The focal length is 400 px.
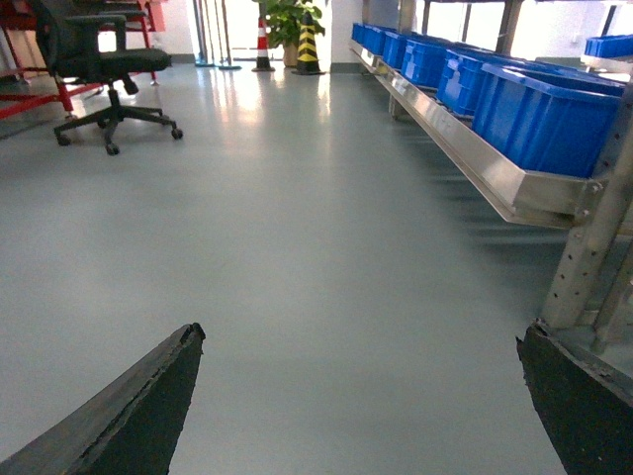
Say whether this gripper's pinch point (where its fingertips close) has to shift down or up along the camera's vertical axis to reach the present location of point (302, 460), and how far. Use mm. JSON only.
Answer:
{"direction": "down", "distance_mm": 330}

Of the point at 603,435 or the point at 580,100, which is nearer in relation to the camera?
the point at 603,435

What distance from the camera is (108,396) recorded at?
0.075 metres

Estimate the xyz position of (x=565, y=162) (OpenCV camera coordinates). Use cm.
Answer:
(48.4, -16.5, 78.1)

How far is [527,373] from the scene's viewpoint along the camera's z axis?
0.097m

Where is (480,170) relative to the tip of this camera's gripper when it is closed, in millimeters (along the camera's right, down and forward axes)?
(360, -197, 817)

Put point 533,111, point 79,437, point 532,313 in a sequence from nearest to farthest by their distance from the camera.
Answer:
point 79,437 → point 533,111 → point 532,313

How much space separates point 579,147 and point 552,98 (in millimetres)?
116

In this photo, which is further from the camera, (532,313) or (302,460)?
(532,313)

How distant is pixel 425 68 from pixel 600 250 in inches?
40.99

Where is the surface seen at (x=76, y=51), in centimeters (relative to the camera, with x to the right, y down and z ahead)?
(-118.3, -93.6, 190.2)

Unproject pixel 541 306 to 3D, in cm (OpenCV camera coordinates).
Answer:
(55.7, 15.5, 99.7)

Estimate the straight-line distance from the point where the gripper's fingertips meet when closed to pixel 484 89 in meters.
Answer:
1.053

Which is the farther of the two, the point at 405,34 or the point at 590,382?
the point at 405,34

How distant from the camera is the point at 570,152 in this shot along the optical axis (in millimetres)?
769

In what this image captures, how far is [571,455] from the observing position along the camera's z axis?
8.3 centimetres

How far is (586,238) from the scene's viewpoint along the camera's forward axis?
0.763 meters

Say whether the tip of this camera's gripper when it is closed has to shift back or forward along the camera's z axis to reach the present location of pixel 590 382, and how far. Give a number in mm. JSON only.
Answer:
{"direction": "back", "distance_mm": 26}

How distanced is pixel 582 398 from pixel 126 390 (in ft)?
0.292

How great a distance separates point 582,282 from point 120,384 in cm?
93.3

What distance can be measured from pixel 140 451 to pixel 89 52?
2205 mm

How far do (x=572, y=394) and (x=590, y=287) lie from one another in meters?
0.907

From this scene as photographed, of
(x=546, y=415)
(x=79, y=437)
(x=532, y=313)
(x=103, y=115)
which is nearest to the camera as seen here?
(x=79, y=437)

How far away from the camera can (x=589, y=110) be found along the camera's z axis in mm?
724

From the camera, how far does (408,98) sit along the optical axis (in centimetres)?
154.8

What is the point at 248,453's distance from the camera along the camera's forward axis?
0.653 meters

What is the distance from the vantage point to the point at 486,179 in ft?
2.912
